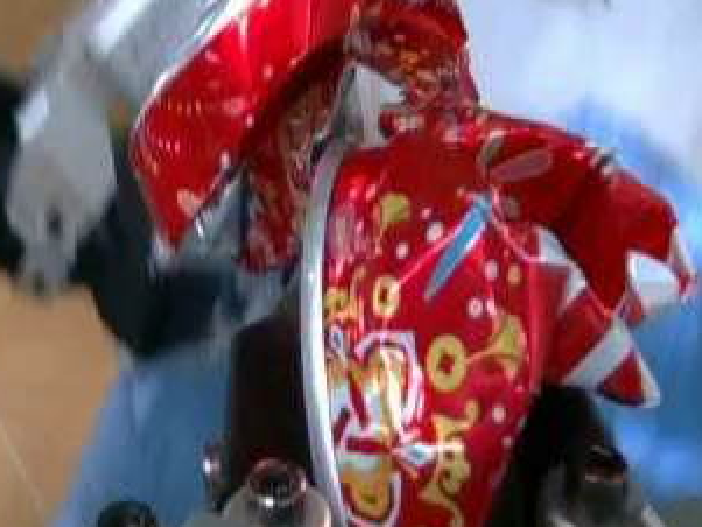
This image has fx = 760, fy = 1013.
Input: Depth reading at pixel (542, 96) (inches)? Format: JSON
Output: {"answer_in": 18.6}
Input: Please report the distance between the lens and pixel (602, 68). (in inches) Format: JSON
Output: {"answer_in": 18.1}
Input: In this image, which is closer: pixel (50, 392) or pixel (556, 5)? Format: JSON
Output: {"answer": "pixel (556, 5)"}
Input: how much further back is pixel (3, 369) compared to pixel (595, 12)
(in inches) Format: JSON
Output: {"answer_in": 13.6}
